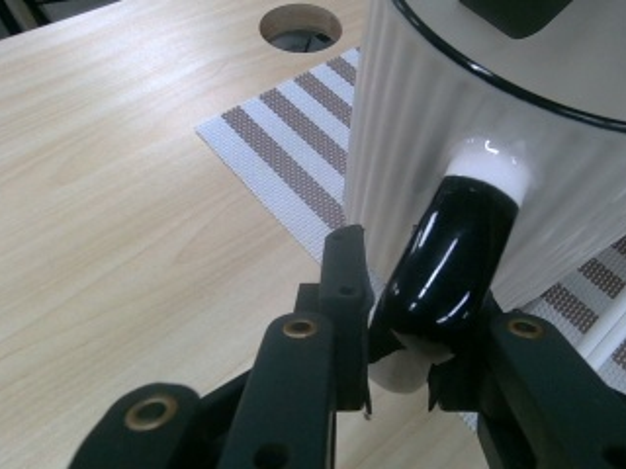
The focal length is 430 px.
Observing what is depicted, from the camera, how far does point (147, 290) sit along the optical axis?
0.549 feet

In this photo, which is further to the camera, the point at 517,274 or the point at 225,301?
the point at 225,301

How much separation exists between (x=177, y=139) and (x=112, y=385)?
11.3 cm

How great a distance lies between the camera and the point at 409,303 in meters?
0.062

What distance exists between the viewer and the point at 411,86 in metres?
0.074

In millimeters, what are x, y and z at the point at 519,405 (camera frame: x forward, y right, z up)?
(58, 29, -24)

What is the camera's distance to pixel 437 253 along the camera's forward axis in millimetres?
62

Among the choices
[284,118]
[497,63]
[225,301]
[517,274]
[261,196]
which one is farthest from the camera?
[284,118]

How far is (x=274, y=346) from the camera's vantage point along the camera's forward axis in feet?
0.220

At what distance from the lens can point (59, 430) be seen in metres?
0.142

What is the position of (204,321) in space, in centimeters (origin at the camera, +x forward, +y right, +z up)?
(16.1, -4.0, -3.2)

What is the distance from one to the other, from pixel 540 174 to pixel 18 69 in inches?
10.28

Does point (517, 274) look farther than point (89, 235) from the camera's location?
No

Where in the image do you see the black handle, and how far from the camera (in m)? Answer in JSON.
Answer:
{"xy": [445, 258], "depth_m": 0.061}

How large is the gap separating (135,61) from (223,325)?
0.161 metres

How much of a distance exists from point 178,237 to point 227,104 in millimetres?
79

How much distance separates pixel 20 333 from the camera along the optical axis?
0.522 ft

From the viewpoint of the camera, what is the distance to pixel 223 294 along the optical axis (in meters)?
0.166
